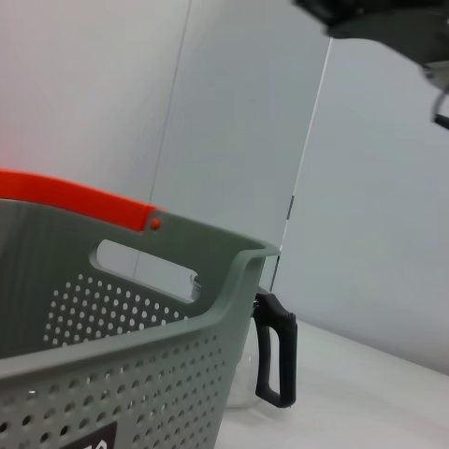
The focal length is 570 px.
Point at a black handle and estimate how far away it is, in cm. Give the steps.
Location: (270, 313)
Edges: (274, 296), (278, 407)
Apparent size = √((278 − 274)² + (407 − 296)²) = 111 px
Physical size ≈ 10.7 cm
Distance = focal length × physical size / apparent size = 570 × 10.7 / 111 = 54.9 cm
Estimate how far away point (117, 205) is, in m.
0.471
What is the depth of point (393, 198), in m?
0.901
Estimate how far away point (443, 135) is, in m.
0.859
